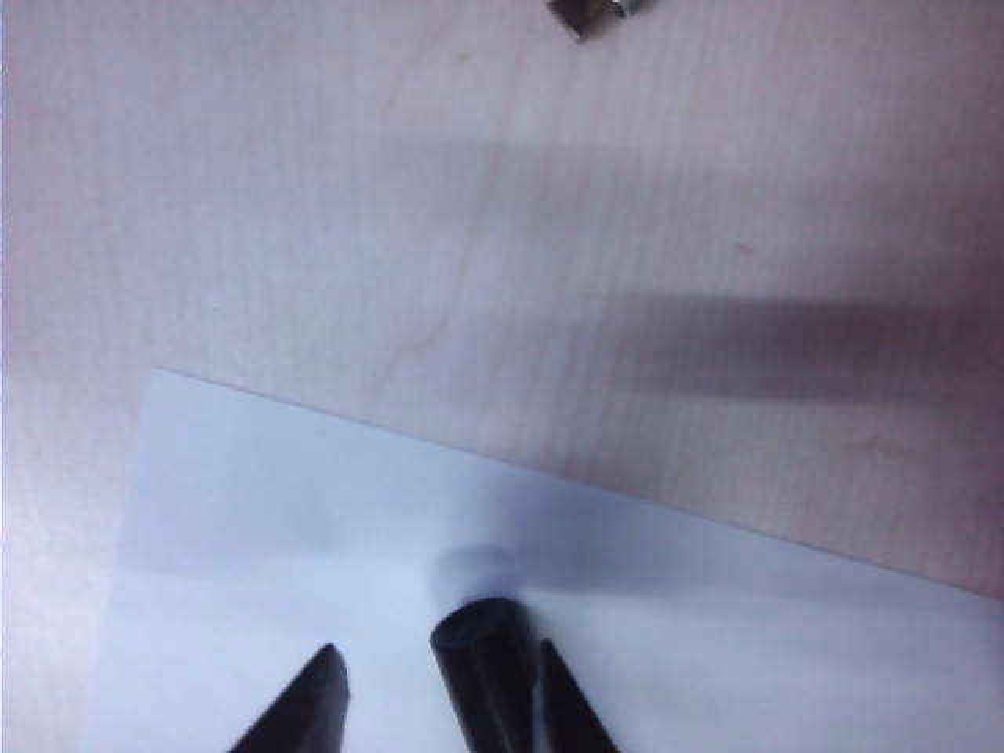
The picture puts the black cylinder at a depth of 113 millimeters.
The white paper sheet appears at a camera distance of 124 millimeters.
